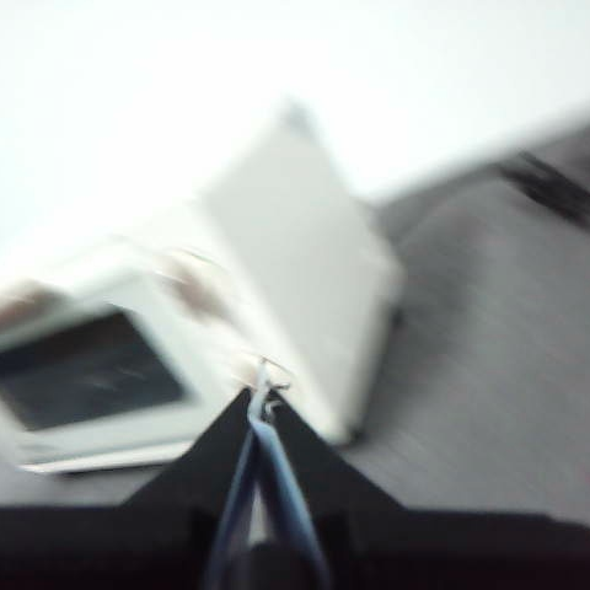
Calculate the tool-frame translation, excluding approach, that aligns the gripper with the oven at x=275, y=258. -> 10 millimeters to the right, 30 millimeters down
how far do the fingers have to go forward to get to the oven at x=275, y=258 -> 207 millimeters
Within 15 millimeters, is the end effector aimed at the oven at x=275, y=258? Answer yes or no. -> no
